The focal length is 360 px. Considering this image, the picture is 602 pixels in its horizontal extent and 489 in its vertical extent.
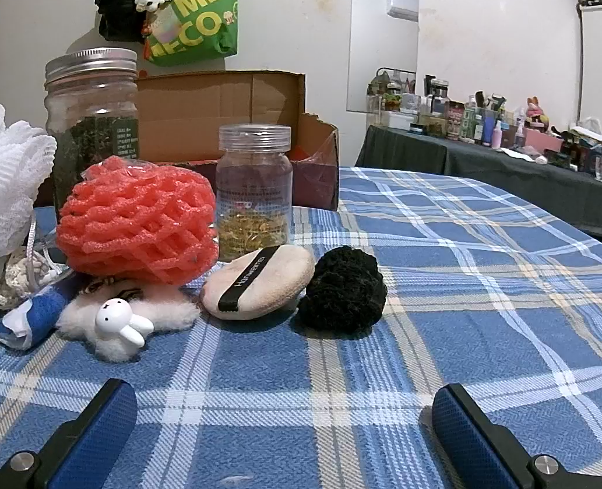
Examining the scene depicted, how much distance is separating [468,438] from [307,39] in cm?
148.1

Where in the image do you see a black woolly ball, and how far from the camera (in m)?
[344, 291], 0.140 m

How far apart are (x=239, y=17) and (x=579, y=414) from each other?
1515mm

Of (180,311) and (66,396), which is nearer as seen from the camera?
(66,396)

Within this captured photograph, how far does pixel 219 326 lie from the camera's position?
5.77 inches

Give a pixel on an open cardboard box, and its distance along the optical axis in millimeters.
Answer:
[228, 111], 508 millimeters

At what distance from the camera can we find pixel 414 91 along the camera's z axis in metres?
1.391

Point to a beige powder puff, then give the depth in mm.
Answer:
(257, 282), 151 mm

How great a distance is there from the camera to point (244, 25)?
1.225 m

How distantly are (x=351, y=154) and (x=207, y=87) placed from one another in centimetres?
104.7

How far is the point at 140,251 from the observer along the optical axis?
0.129 m

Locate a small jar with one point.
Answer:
(254, 198)

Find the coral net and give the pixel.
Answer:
(137,221)

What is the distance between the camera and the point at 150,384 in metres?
0.109

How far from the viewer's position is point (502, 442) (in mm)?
67

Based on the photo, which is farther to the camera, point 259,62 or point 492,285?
point 259,62

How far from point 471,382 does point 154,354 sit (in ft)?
0.399

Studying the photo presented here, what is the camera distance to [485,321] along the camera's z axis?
15.8 centimetres

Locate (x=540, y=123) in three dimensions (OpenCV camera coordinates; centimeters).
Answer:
(108.5, -57.7, 130.8)

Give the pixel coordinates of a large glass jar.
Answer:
(94, 128)

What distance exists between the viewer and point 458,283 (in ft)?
0.629

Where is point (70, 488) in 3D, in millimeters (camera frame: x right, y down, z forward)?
(-51, 53, 54)

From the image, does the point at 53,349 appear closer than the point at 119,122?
Yes
